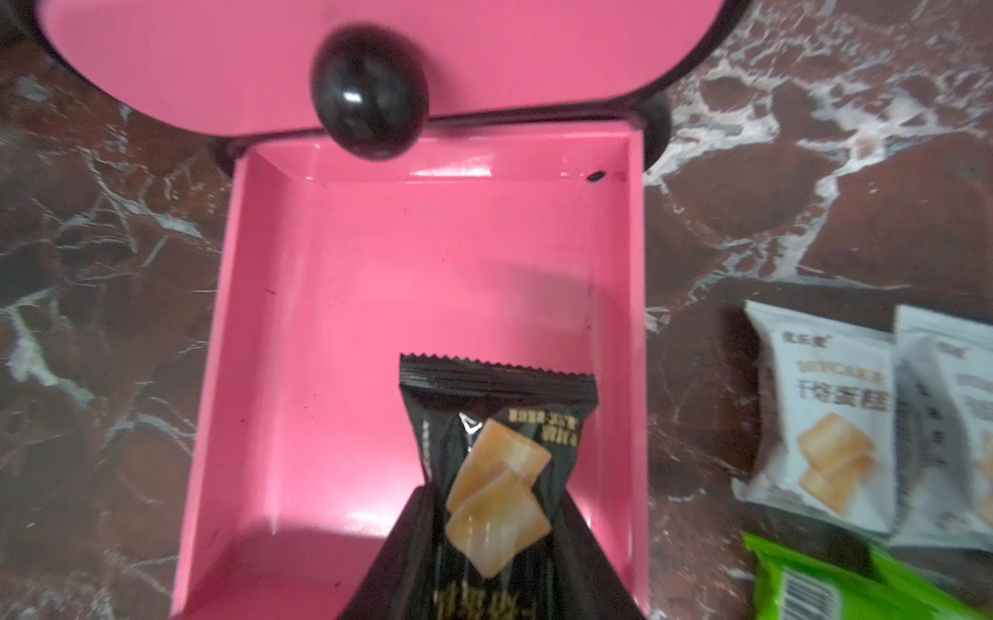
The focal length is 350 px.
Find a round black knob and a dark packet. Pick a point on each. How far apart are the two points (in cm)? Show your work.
Round black knob: at (367, 80), depth ≈ 8.4 cm
Dark packet: at (484, 554), depth ≈ 7.3 cm
Difference across the image ≈ 10.3 cm
Depth difference = 8.4 - 7.3 = 1.1 cm
Distance = √(difference across the image² + depth difference²) = √(10.3² + 1.1²) = 10.4 cm
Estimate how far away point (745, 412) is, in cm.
15.4
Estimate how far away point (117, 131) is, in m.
0.229
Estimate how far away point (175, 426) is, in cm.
18.6
